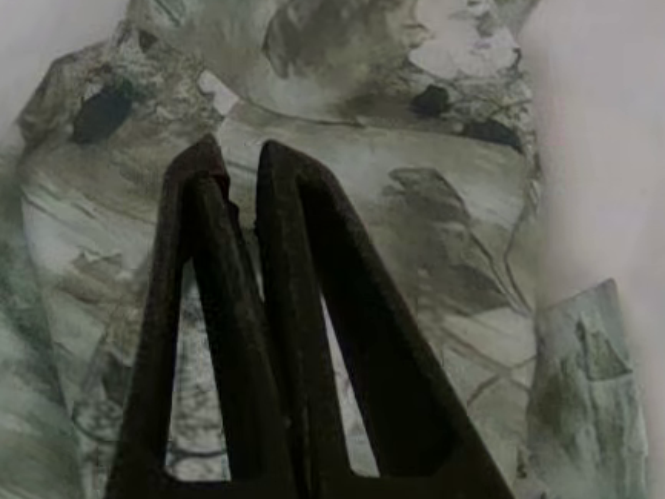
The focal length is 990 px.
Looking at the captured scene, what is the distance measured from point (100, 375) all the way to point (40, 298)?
3.4cm

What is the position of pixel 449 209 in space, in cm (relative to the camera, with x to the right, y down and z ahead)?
(3.5, -1.3, 32.2)

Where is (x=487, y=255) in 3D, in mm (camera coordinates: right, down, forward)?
(47, 2, 323)

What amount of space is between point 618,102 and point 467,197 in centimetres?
8.4

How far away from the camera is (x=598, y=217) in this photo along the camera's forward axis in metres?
0.367

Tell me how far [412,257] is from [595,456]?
0.097 m

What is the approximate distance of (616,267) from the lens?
36.4cm

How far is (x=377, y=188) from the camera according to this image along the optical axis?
32.4cm

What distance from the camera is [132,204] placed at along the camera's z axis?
1.088 feet

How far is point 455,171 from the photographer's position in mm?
323

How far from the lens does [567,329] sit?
1.182ft

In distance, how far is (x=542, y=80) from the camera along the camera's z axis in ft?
1.234

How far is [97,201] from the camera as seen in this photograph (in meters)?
0.331

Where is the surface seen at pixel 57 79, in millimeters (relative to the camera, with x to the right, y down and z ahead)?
(-102, -63, 353)

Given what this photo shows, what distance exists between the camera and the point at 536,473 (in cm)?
35.8

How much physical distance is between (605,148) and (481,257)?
7.8cm

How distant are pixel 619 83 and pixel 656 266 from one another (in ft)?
0.218
